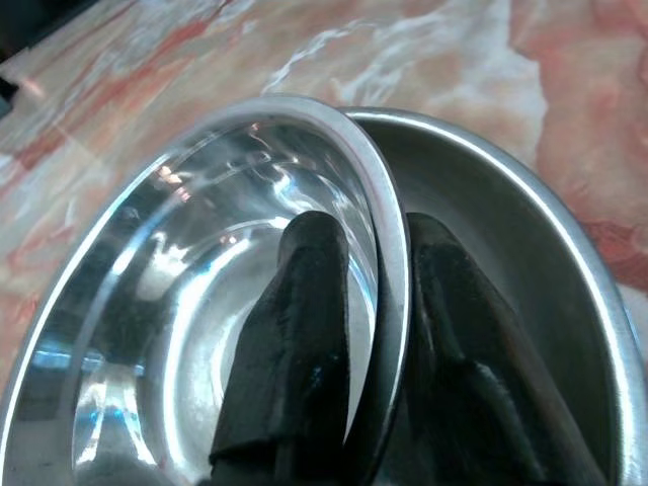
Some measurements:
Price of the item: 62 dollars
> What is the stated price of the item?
62 dollars
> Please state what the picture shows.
The picture shows the black fingers of a gripper at the rim of a shiny metal bowl, which overlaps another metal bowl on a marbled surface.
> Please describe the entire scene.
Shiny silver-coloured metal bowls overlap on a surface with a marbled pattern of red, pink, and white tones. Two black gripper fingers extend from the bottom of the view, one on each side of a bowl's rim. Bright reflections of light appear on the polished metal.
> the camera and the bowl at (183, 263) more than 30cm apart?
no
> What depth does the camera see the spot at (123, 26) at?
52.5cm
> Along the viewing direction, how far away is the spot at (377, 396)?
6.5cm
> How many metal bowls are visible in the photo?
There are two metal bowls visible.
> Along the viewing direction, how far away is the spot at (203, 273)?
16.3cm
